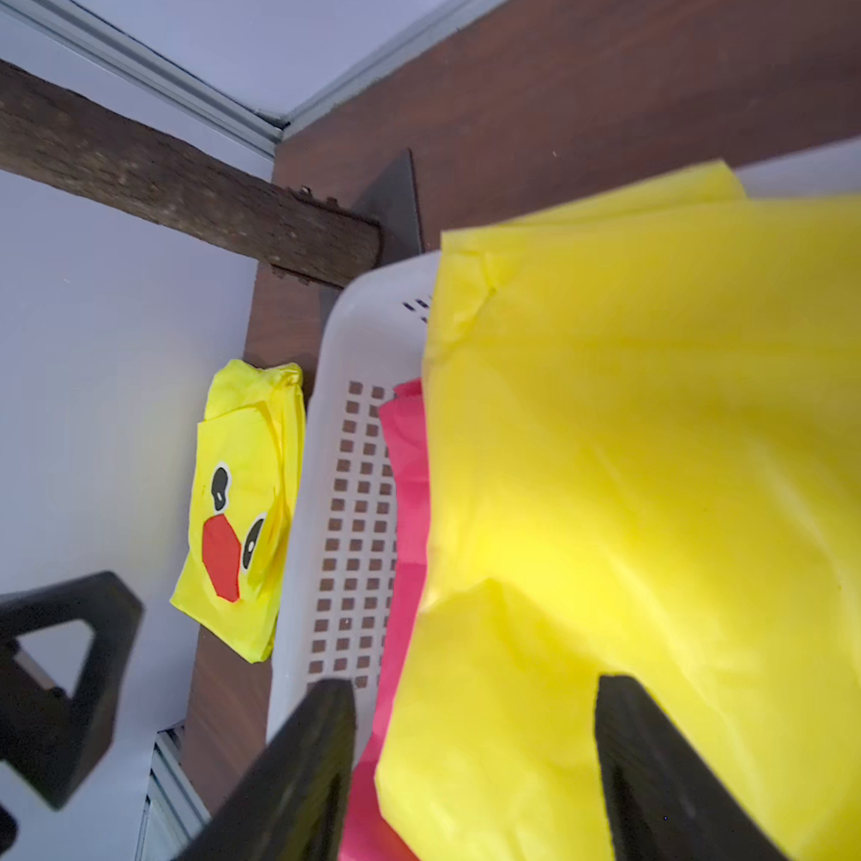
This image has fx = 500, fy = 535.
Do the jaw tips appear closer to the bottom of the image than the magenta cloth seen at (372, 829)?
no

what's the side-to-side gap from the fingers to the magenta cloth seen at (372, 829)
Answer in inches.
left 1.4in

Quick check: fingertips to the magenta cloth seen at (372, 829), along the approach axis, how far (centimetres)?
5.8cm

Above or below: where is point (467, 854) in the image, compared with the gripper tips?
below

